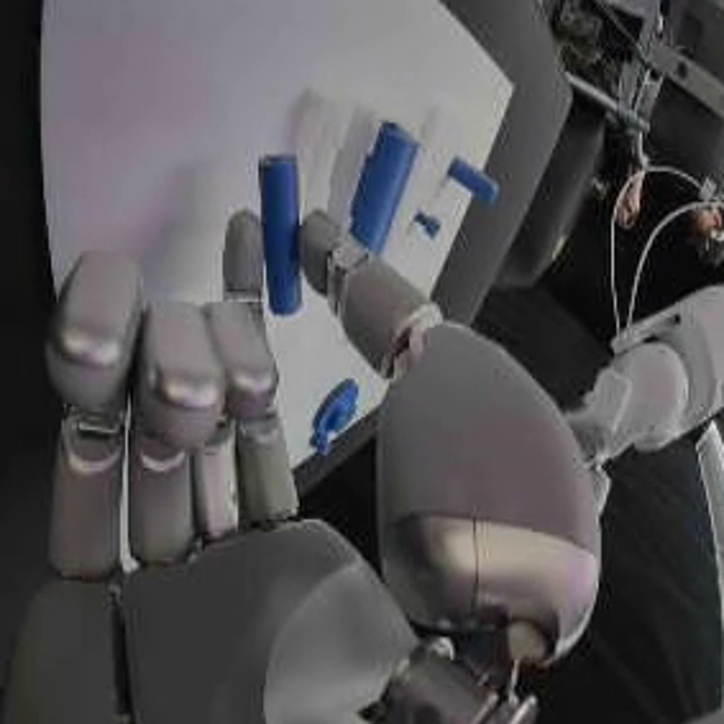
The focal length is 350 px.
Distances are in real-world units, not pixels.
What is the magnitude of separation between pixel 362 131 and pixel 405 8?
0.062 meters

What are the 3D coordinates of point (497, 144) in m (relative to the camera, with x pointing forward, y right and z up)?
(0.343, 0.160, 0.190)

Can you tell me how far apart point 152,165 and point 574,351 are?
9.941 ft

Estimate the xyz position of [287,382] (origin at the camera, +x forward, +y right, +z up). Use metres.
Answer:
(0.271, -0.059, -0.014)

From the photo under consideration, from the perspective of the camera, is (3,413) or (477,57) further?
(477,57)

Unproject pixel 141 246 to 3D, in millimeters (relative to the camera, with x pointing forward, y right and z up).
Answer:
(117, -89, 37)

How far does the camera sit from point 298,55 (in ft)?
0.397

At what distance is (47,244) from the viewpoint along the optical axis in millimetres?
86

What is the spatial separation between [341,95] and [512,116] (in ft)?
0.948

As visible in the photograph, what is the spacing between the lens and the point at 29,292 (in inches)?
3.53

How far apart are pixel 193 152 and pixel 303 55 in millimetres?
60

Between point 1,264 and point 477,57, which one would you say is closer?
point 1,264

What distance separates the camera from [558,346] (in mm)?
2415

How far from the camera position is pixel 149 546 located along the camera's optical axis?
0.074 m

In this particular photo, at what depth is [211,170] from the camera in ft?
0.403

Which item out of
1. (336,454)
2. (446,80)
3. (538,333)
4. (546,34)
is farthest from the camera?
(538,333)

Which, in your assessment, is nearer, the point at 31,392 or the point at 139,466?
the point at 139,466

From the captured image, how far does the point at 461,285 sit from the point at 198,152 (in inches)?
18.82

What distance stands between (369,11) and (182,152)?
0.107 m

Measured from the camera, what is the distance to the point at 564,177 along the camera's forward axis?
3.941 ft

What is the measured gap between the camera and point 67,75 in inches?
2.46

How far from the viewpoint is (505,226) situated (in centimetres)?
57.2

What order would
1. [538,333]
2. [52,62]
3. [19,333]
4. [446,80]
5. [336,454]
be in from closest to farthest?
[52,62], [19,333], [446,80], [336,454], [538,333]
